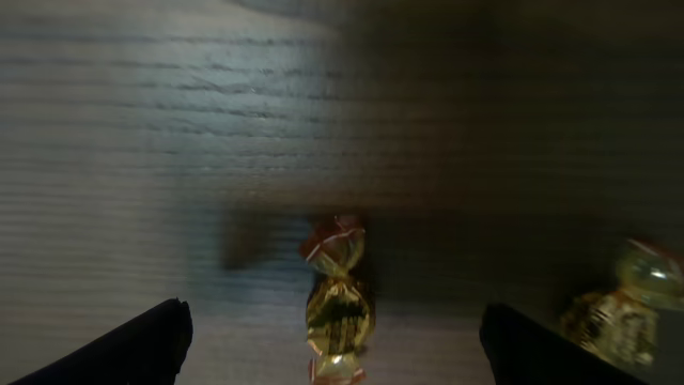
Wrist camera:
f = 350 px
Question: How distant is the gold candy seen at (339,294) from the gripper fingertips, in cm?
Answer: The gap from the gripper tips to the gold candy seen at (339,294) is around 0.3 centimeters.

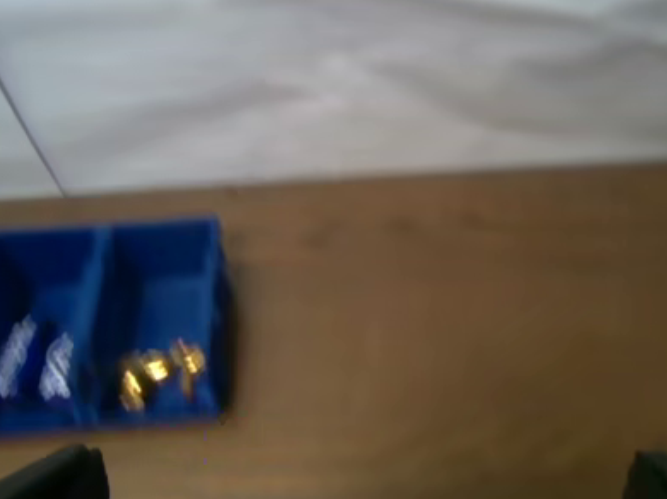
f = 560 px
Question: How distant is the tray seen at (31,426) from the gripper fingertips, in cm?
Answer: The gap from the gripper tips to the tray seen at (31,426) is around 43.4 centimeters.

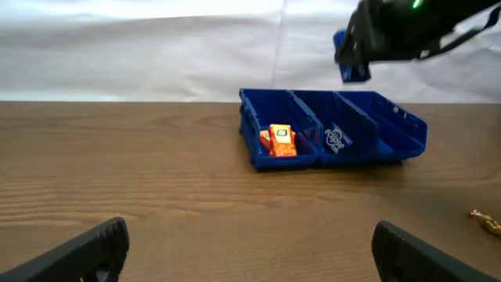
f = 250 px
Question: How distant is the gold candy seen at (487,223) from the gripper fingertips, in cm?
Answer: The gap from the gripper tips to the gold candy seen at (487,223) is around 41.1 centimeters.

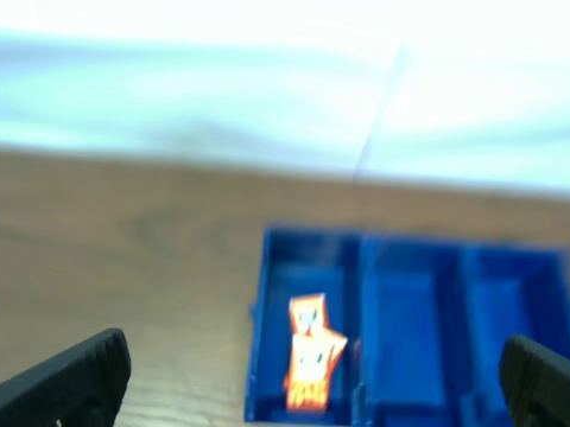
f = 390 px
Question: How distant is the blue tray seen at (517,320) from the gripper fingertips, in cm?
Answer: The gap from the gripper tips to the blue tray seen at (517,320) is around 41.6 centimeters.

